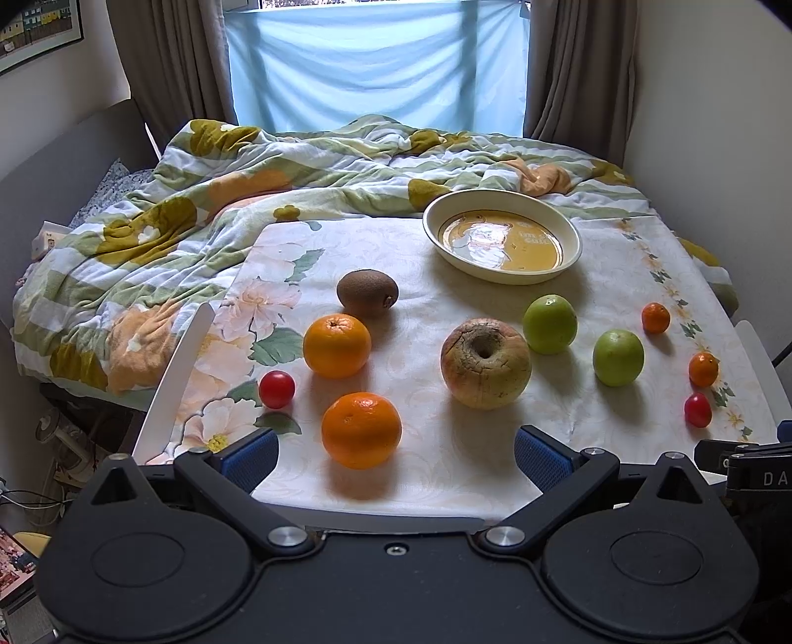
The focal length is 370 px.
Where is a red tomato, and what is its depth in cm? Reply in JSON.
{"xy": [276, 389], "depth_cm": 29.1}
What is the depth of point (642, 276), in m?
0.406
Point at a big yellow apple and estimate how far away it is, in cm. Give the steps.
Position in the image: (485, 362)
Edge pixels: (486, 318), (486, 410)
Apparent span = 410 − 318 = 92 px
Actual span ≈ 6.9 cm
Depth = focal length × actual span ÷ apparent span = 370 × 6.9 ÷ 92 = 27.8 cm
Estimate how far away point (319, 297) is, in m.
0.389
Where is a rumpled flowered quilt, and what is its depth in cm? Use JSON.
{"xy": [247, 188], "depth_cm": 87.7}
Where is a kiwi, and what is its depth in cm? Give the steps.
Position in the image: (368, 293)
Edge pixels: (342, 305), (393, 280)
Apparent span = √((393 − 342)² + (305 − 280)²) = 57 px
Actual span ≈ 5.5 cm
Depth = focal length × actual span ÷ apparent span = 370 × 5.5 ÷ 57 = 35.7 cm
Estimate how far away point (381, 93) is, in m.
1.316
